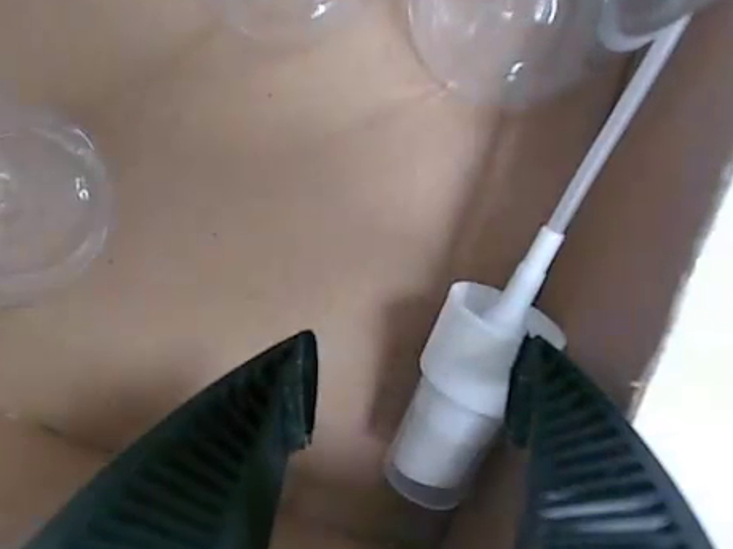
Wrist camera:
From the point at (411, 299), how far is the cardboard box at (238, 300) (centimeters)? Roughly 4.3cm.
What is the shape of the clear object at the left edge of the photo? Round
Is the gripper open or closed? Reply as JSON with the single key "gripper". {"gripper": "open"}
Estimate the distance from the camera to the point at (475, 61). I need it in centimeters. It's about 17.2cm away.
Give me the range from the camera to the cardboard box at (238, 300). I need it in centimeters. Maybe 17.8cm.
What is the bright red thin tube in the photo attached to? The tube is white, not red; it's attached to a white cap-like piece.
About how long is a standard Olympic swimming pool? 50 metres
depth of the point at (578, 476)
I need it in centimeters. Looks like 10.1cm.
